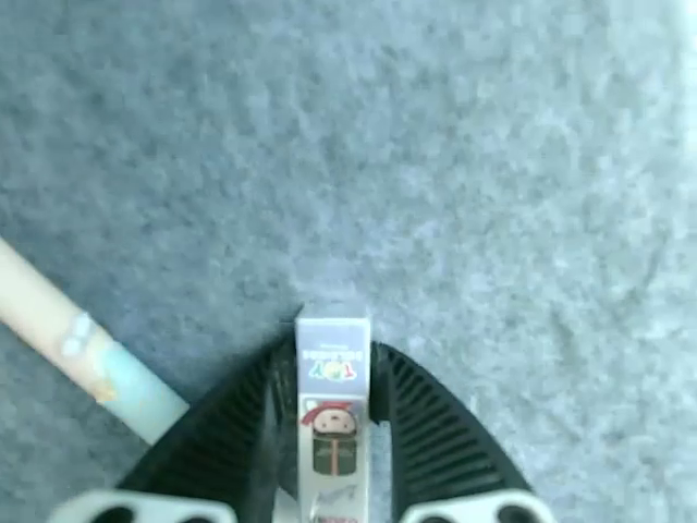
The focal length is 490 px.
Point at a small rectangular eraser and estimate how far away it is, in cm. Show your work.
Position in the image: (332, 381)
Endpoints: (297, 417), (367, 417)
Span in pixels = 367 − 297 = 70 px
True span ≈ 1.6 cm
Depth = focal length × true span ÷ span in pixels = 490 × 1.6 ÷ 70 = 11.2 cm
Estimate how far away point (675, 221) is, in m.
0.11
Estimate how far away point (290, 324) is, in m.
0.12
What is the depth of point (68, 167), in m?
0.10
